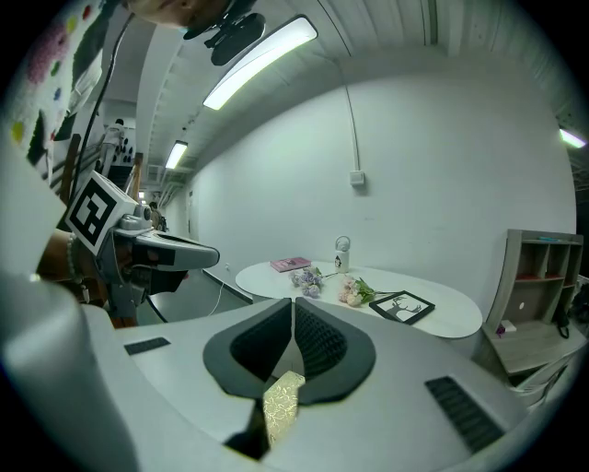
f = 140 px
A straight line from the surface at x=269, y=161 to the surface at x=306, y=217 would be 70.4 cm long.
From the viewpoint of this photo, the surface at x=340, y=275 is 74.2 cm away.
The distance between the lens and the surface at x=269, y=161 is 128.3 cm.
